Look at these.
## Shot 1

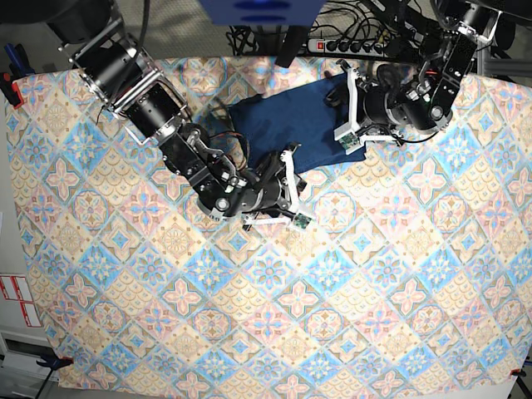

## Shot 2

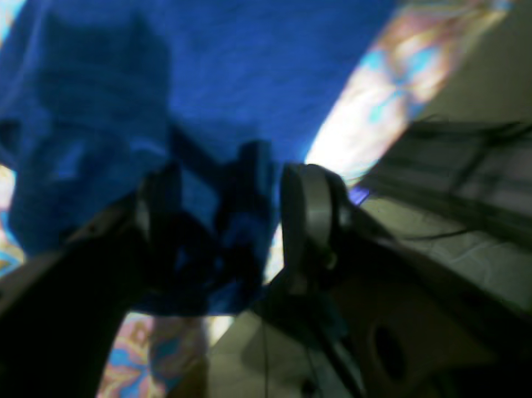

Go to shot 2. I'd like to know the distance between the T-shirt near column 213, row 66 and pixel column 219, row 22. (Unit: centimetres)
2.2 cm
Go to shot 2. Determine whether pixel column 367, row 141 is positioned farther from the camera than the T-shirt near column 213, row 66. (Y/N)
Y
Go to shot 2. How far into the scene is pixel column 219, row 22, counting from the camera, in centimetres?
15.9 cm
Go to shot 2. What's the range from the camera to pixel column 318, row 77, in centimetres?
17.4 cm
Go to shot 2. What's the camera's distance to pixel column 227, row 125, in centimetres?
17.0 cm
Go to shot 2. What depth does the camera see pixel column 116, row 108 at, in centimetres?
14.9 cm
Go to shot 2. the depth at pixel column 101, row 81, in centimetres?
14.5 cm
